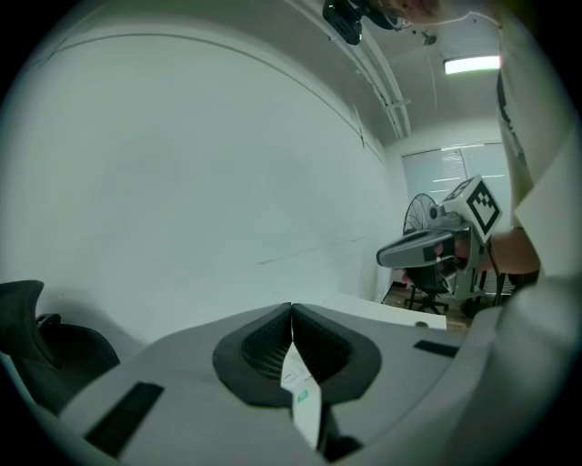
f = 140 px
proximity winner pixel x=343, y=121 vs pixel x=291, y=274	pixel x=291, y=274
pixel x=396, y=262 distance to camera (mm)	144
camera range to pixel x=381, y=284 (mm)	1507
